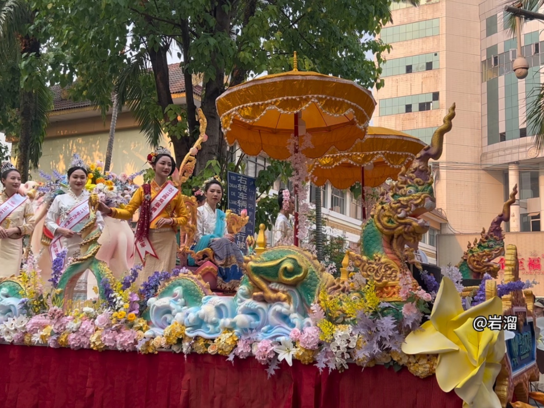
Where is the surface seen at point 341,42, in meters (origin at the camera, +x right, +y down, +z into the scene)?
(1.24, -2.87, 11.36)

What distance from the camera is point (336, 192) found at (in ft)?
83.2

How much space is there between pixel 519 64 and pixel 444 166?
26.9 metres

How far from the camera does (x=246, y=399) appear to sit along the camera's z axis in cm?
419

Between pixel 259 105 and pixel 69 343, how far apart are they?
2.82 metres

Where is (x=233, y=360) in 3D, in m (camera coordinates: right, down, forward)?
(-0.26, 1.03, 4.22)

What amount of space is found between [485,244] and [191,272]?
12.1 feet

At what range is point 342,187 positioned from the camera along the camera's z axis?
30.9ft

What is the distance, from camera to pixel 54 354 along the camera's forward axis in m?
5.03

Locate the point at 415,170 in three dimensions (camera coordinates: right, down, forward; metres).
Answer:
(0.89, -0.21, 3.97)

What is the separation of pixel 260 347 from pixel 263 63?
650cm

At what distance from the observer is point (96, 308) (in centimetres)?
502

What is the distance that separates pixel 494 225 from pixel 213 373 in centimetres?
418

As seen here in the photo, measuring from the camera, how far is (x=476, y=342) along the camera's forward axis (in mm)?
3509

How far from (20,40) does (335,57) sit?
7288 millimetres

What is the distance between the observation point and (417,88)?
39.2 m

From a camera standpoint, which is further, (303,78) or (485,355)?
(303,78)

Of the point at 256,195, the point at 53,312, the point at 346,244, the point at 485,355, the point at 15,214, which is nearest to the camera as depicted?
the point at 485,355

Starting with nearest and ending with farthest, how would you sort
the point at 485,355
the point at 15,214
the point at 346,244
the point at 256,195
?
the point at 485,355 → the point at 15,214 → the point at 256,195 → the point at 346,244

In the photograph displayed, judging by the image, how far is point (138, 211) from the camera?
6.04 metres

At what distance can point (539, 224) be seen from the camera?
36277 millimetres

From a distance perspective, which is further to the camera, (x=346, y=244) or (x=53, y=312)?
(x=346, y=244)
